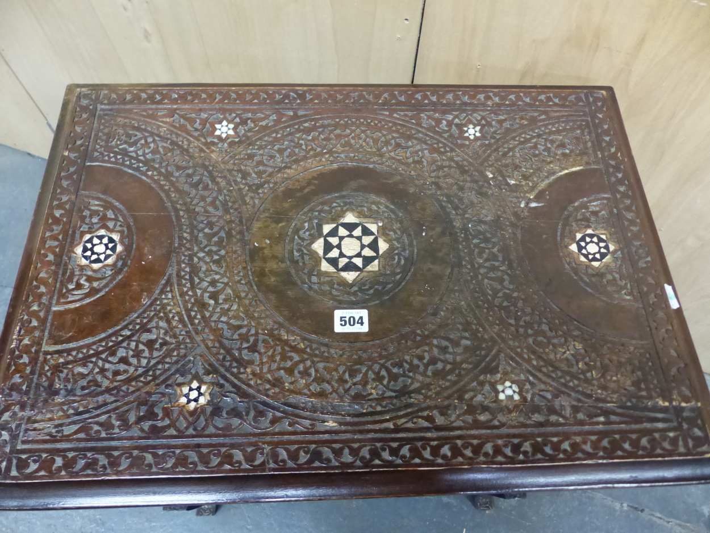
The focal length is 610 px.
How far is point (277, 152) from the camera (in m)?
0.577
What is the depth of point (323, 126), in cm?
59.0
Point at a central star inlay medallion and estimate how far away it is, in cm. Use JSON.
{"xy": [350, 247], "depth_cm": 54.2}
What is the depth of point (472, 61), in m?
0.696
